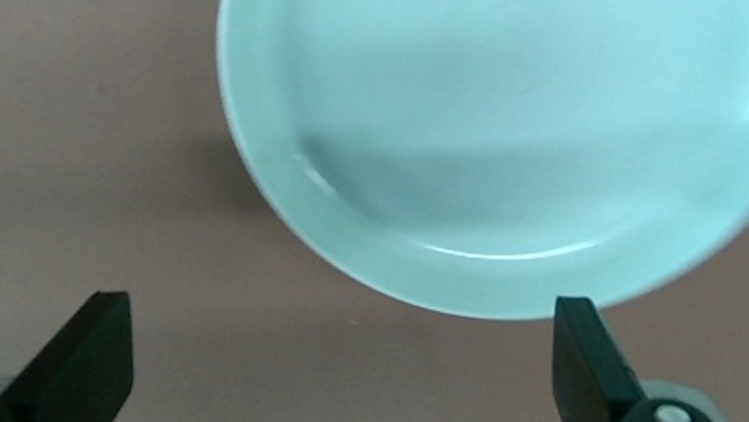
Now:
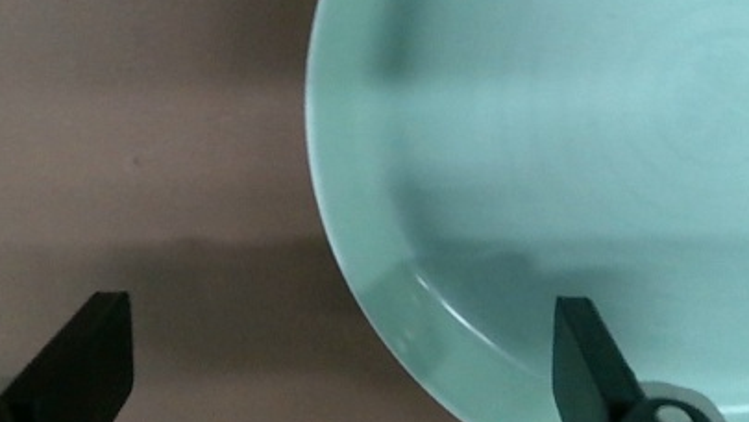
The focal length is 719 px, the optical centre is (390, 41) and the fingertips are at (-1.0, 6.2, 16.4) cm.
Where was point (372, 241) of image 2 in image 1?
[262, 119]
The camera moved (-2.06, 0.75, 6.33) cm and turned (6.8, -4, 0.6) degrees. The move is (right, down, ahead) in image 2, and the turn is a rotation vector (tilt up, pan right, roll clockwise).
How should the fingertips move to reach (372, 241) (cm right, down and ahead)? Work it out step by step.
Same point in image 1: (262, 119)
Lens distortion: small
Corrected for the turn = (262, 119) rotated by (-6.8, 4, -0.6) degrees = (313, 207)
Parallax in x = 313 − 372 = -59 px
Pixels from centre = 313 − 390 = -77 px
Depth = (focal length × move right − pixels from centre × move ahead) / parallax = (719 × (-2.06) − (-77) × 6.33) / (-59) = (-1481.14 − (-487.41)) / (-59) = -993.73 / (-59) = 16.8 cm
Right of the camera = (x − centre x) × depth / focal length = (372 − 390) × 16.8 / 719 = -0.4 cm
Down from the camera = (y − centre y) × depth / focal length = (241 − 41) × 16.8 / 719 = 4.7 cm
Offset = (right, down, depth) − fingertips = (-0.4, 4.7, 16.8) − (-1.0, 6.2, 16.4) = (0.6, -1.5, 0.4) cm
Is that point where the fingertips would close? maybe
